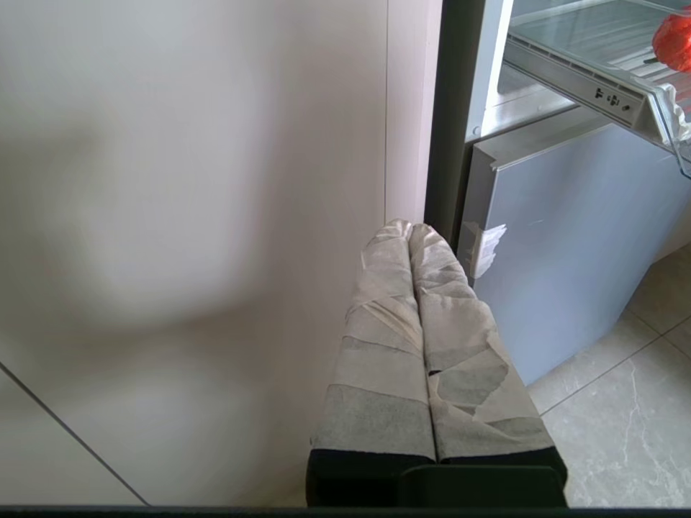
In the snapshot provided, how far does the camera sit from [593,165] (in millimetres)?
637

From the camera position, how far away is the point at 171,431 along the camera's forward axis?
2.075 ft

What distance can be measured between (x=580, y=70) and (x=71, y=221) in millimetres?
500

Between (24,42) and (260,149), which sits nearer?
(24,42)

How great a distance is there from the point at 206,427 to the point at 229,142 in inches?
17.11

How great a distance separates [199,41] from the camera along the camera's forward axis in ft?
1.187

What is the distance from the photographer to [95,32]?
0.326 metres

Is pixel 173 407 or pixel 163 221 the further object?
pixel 173 407

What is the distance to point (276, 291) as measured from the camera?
0.573 m

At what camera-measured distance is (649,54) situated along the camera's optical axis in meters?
0.639

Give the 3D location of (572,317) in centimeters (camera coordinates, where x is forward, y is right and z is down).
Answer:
(99.5, 49.6, 12.9)

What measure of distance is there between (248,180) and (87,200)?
0.138 metres

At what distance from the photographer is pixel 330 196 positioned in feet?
1.740

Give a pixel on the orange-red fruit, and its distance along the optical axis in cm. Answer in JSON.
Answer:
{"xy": [690, 39], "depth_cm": 52.6}

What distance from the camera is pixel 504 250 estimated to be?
655mm

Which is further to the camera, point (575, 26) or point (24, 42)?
point (575, 26)

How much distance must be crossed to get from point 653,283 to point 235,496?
131.2cm

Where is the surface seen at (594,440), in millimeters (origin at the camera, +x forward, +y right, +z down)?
(1086, 598, 438)
